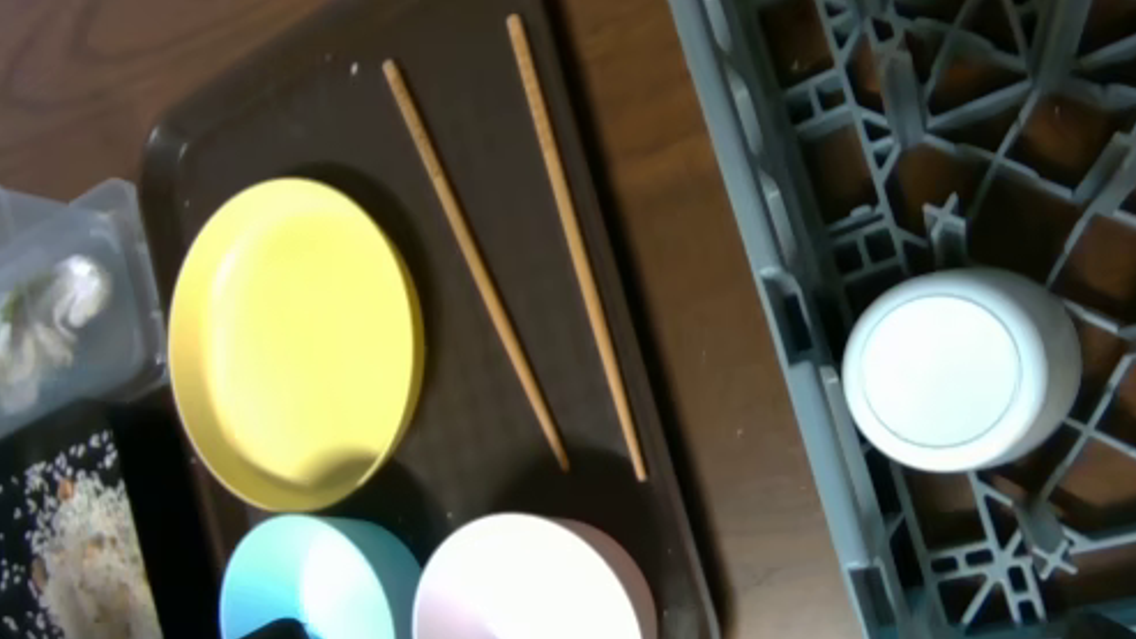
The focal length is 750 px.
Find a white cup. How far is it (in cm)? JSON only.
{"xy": [962, 363], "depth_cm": 21.0}
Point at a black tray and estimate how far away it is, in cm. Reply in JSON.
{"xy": [296, 118], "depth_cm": 42.8}
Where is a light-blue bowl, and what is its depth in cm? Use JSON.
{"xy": [321, 570], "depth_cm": 41.9}
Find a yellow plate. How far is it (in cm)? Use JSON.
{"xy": [296, 314], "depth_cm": 43.1}
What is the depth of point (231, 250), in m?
0.44
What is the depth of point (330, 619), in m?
0.42
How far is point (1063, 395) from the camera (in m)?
0.23
